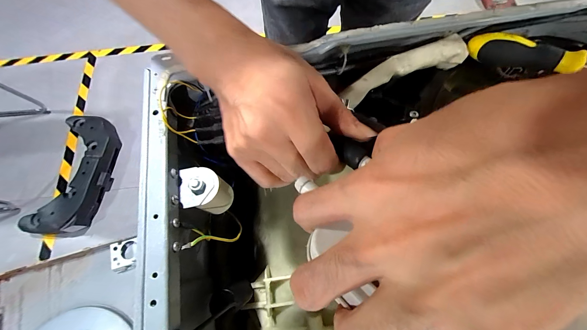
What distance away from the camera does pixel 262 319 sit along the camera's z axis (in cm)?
33.1

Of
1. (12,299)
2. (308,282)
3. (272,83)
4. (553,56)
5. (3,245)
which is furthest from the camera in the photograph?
(3,245)

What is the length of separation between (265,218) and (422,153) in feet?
1.064

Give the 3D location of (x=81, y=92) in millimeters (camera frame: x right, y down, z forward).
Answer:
(-1094, -375, 1272)

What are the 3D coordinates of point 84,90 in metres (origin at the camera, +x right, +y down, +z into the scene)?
(-1.087, -0.390, 1.283)

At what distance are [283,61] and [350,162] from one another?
0.259ft

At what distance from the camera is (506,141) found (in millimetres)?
76

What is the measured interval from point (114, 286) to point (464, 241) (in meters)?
1.048

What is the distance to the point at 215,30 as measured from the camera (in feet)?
0.572

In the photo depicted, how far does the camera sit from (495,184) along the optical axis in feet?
0.241

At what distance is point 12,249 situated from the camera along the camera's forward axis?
36.53 inches

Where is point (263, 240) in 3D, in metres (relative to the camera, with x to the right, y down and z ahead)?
(-0.048, 0.119, 0.386)

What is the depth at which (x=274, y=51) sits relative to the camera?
16.3 cm

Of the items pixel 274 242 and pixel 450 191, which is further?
pixel 274 242

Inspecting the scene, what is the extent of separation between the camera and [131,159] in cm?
116.8

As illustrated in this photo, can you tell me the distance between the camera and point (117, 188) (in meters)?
1.047

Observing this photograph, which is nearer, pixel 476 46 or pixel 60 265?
pixel 476 46

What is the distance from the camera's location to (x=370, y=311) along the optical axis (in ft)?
0.287

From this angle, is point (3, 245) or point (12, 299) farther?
point (3, 245)

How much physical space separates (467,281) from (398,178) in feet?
0.125

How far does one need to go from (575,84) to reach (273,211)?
1.107 ft

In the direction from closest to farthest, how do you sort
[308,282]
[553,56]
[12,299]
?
[308,282]
[553,56]
[12,299]

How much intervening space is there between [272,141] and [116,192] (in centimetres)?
114.9
